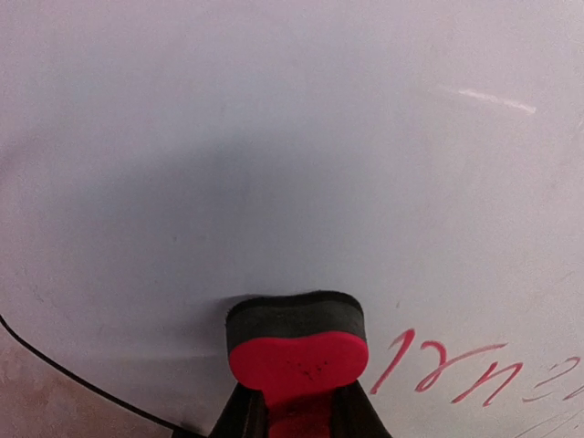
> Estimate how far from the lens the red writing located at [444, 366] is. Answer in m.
0.095
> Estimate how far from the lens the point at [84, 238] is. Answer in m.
0.083
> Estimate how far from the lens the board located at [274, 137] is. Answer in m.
0.069
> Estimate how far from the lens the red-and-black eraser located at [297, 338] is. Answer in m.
0.071
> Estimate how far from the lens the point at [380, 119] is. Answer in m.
0.066
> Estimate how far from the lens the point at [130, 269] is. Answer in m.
0.086
